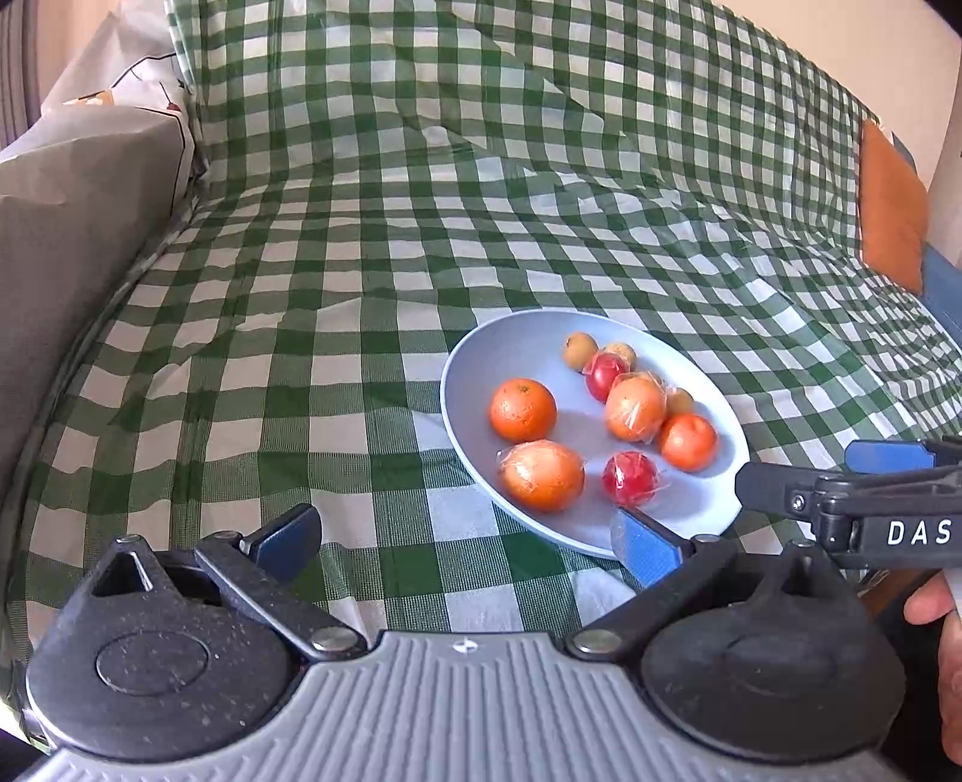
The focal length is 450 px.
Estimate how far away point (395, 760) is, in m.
0.04
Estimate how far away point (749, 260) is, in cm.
50.6
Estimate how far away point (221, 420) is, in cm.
23.6
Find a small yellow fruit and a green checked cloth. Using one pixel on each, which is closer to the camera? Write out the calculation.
Small yellow fruit: pixel (579, 349), depth ≈ 29.9 cm
Green checked cloth: pixel (419, 172), depth ≈ 51.1 cm
Compare the depths: 29.9 < 51.1
Closer: small yellow fruit
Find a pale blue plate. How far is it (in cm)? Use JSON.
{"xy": [519, 343], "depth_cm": 30.6}
